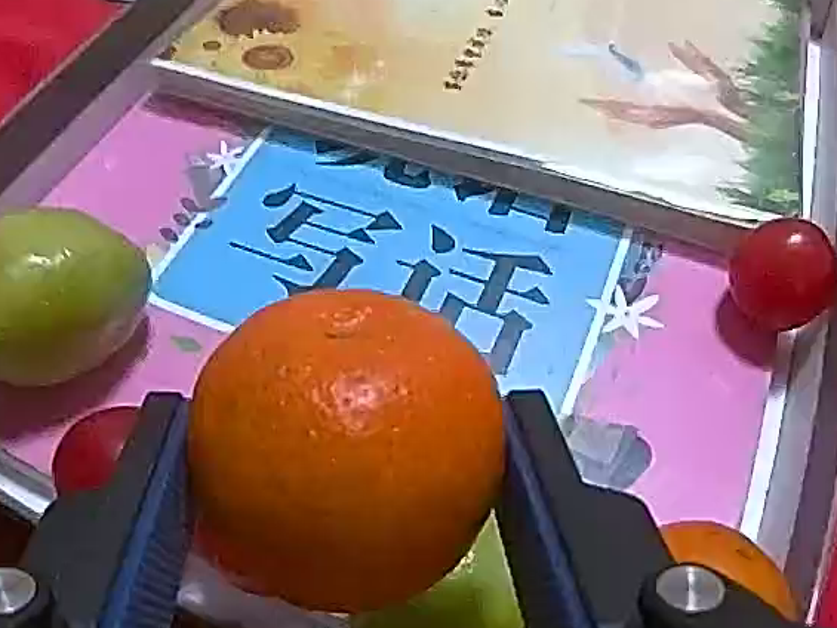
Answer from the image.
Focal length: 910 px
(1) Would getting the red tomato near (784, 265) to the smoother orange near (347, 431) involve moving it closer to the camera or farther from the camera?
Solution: Closer
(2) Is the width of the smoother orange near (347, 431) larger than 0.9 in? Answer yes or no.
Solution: Yes
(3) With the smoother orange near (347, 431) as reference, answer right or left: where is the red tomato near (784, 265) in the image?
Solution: Right
